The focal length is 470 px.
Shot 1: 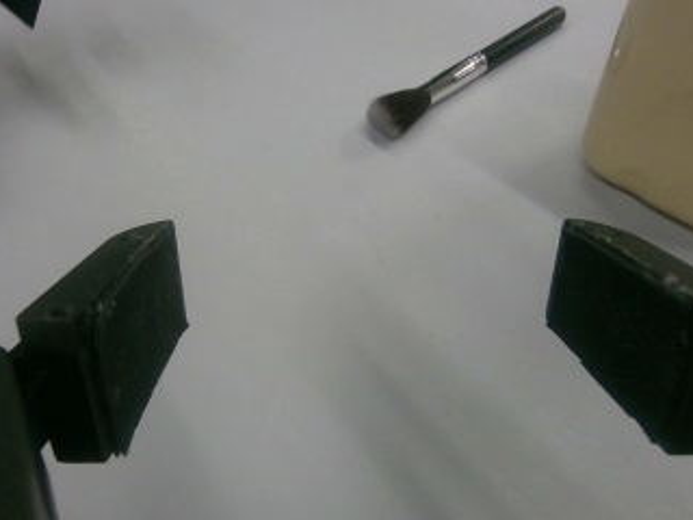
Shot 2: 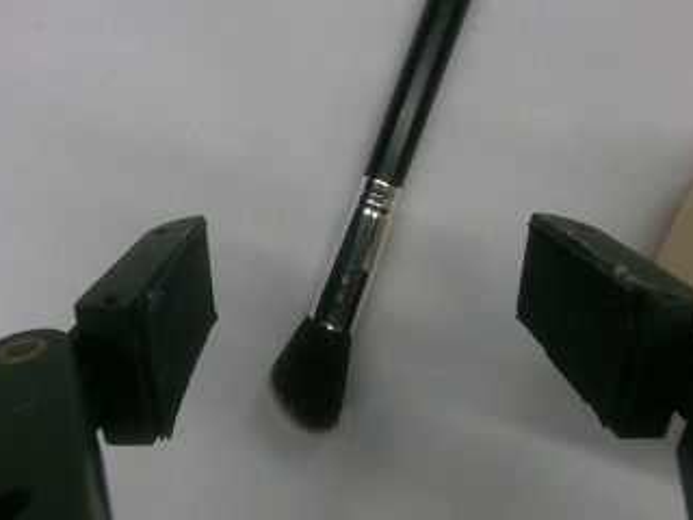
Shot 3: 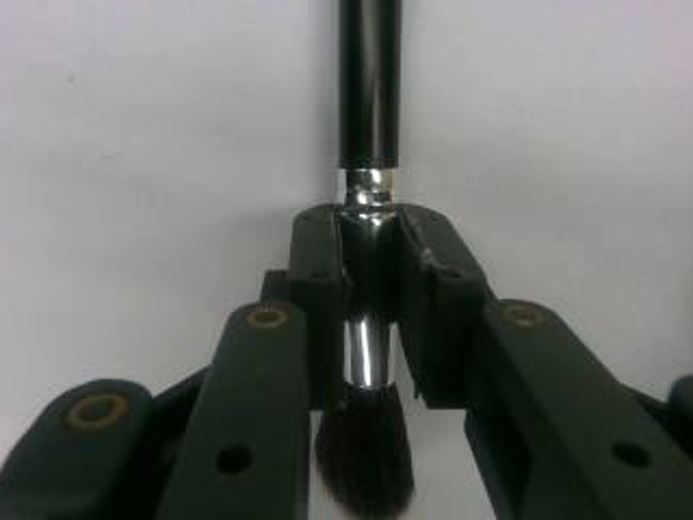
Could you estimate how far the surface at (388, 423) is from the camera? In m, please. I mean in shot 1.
0.162

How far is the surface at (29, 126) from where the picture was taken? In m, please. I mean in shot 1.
0.298

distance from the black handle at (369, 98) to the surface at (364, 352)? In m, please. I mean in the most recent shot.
0.047

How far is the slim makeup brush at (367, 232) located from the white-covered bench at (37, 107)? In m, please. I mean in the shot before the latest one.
0.115

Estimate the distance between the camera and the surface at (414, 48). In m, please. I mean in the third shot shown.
0.098

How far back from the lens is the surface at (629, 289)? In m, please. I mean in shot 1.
0.081

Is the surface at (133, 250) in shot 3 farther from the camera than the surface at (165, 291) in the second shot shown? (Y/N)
Y

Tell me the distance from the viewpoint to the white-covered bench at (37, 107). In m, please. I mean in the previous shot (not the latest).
0.149

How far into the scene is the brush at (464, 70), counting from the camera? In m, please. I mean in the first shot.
0.269

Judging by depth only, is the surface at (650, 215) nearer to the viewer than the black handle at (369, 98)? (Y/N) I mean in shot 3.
N

